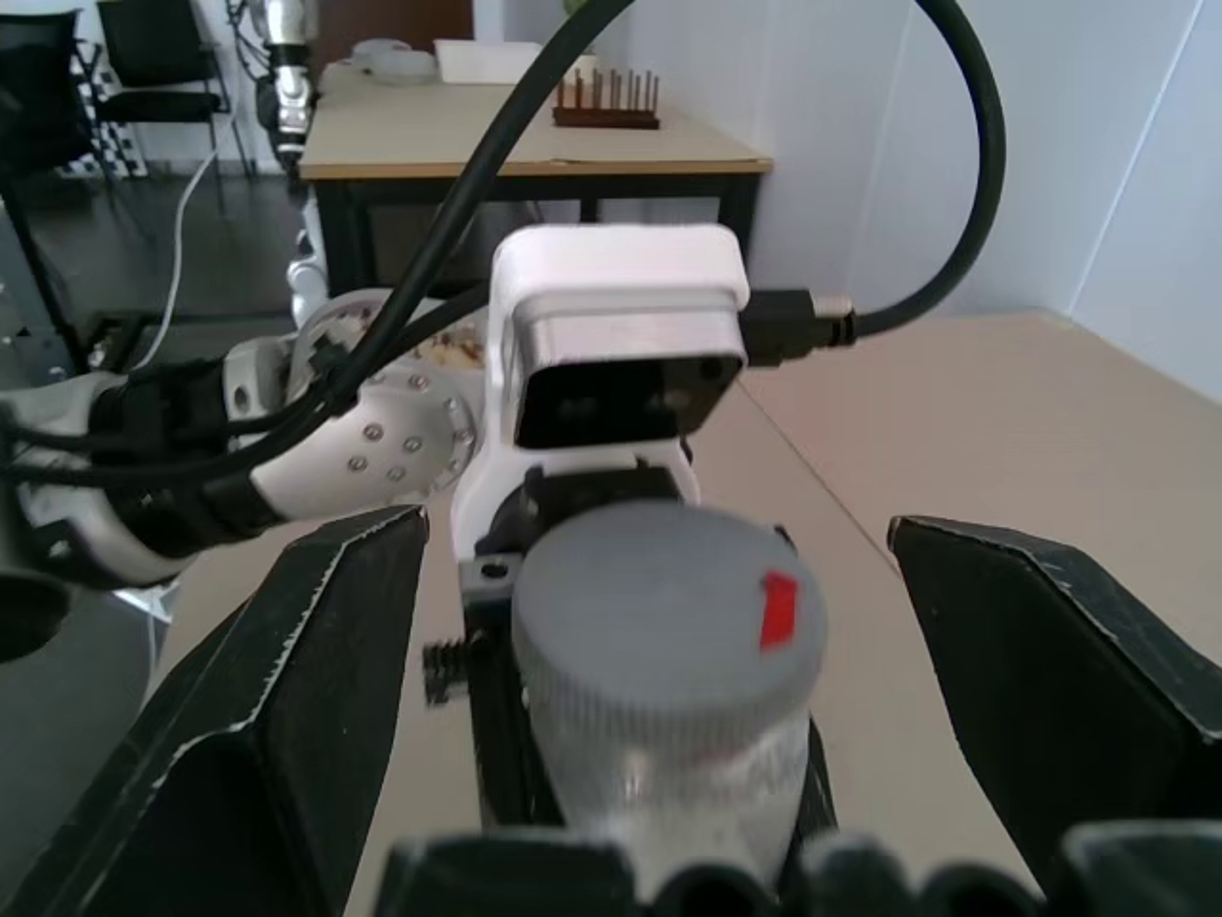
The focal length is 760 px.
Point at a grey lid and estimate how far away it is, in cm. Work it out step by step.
Location: (642, 597)
Endpoints: (514, 624), (823, 624)
Span in the image = 823 - 514 = 309 px
Real span ~ 4.4 cm
Depth = focal length * real span / span in the image = 760 * 4.4 / 309 = 10.8 cm
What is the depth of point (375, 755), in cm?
7.8
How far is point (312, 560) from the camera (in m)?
0.07
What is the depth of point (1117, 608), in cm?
6.8
